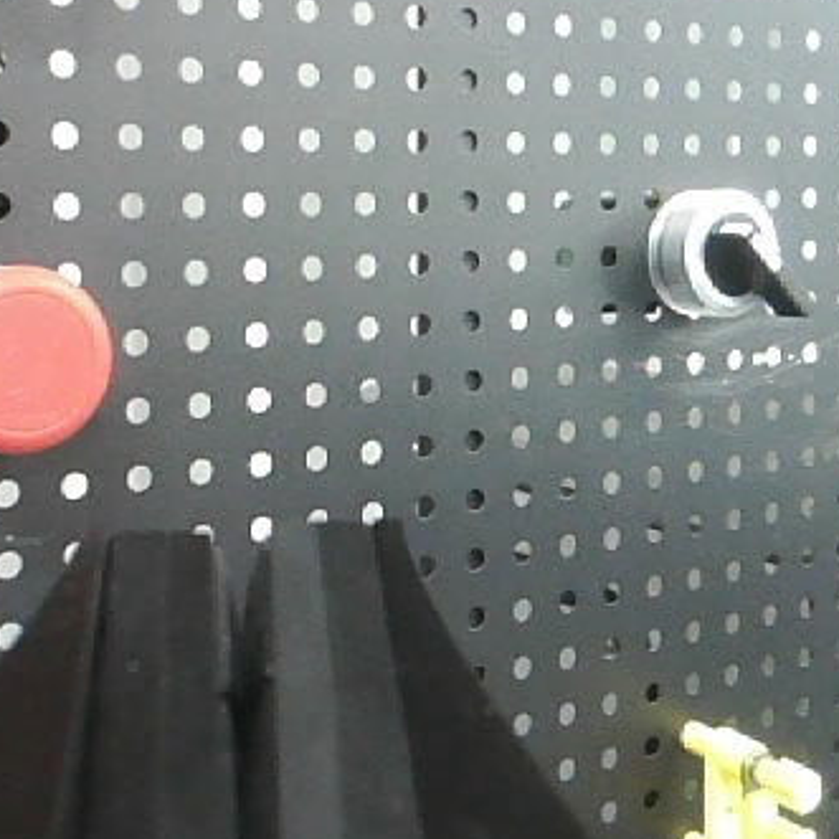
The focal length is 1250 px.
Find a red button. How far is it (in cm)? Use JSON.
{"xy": [21, 345], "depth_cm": 26.0}
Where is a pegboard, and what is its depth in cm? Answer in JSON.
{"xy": [348, 87], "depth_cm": 31.6}
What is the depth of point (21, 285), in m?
0.256
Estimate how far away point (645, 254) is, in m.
0.362
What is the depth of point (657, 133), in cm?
36.2
